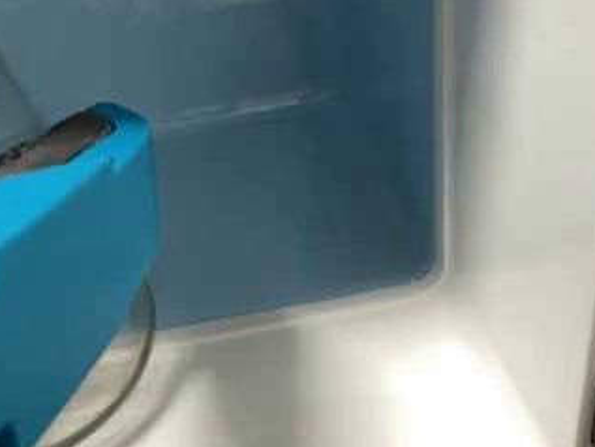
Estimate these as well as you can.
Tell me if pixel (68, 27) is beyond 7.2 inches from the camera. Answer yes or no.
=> Yes.
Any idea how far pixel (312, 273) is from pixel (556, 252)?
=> About 4.3 inches.
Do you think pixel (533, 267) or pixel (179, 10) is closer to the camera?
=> Pixel (533, 267).
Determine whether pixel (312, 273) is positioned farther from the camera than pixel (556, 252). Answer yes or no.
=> Yes.
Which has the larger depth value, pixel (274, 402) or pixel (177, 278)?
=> Pixel (177, 278).
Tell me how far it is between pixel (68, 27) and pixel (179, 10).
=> About 1.7 inches.
